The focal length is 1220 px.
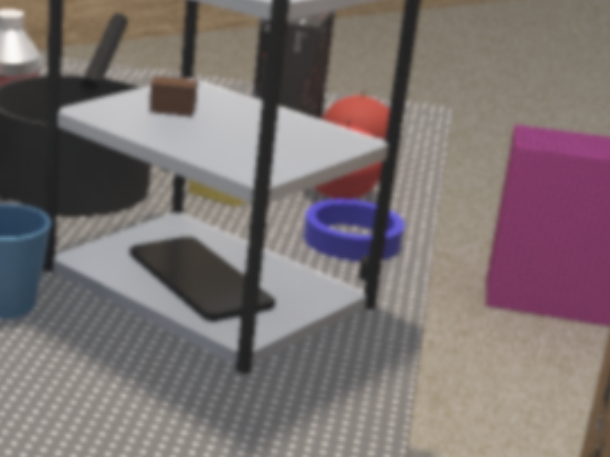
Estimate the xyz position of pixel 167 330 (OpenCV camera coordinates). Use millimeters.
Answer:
(-112, 83, 988)

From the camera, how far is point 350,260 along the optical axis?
1.151 metres

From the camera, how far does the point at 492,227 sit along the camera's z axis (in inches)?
115.95

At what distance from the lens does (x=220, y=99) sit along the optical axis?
1.076 m

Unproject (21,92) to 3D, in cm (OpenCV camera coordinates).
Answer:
(-29.9, -14.4, 125.8)

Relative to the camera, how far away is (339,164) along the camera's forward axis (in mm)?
958

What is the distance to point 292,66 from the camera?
4.336ft

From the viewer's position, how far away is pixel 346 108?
53.03 inches

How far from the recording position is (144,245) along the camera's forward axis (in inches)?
42.70

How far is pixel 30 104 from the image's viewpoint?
1272 millimetres

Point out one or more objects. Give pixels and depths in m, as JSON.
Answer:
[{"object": "block", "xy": [173, 97], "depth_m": 1.016}]
